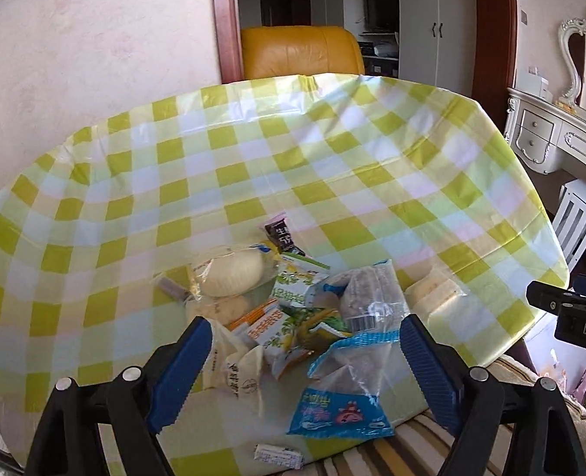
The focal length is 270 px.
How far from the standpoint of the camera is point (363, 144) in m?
0.493

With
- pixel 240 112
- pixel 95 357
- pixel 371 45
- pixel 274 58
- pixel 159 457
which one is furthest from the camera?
pixel 371 45

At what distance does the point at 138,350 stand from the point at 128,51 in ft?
2.479

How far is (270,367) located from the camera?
0.190 m

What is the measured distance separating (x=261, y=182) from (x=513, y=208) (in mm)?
427

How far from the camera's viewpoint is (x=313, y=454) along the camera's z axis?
15.2 centimetres

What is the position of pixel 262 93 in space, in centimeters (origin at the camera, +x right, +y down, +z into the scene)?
(-7.2, -32.5, 54.0)

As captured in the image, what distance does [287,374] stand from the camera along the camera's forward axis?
0.208 meters

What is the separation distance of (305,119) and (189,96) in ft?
0.872

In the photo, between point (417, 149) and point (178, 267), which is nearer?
point (178, 267)

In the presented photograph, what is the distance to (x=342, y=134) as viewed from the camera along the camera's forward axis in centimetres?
51.9

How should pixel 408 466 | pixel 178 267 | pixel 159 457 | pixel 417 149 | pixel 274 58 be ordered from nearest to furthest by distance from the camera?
pixel 159 457
pixel 408 466
pixel 178 267
pixel 417 149
pixel 274 58

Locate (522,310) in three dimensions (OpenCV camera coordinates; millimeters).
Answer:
(264, 81, 216)

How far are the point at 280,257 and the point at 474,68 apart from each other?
177.1 centimetres

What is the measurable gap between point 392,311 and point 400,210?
20.7cm

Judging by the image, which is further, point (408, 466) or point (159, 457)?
point (408, 466)

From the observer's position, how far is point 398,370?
0.198m

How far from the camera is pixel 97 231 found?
379mm

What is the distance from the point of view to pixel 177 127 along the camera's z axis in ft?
1.646

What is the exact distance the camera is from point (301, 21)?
3.106 meters

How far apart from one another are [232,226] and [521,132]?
1.536m

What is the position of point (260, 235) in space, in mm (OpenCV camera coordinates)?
(-43, -4, 352)

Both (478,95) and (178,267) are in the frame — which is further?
(478,95)
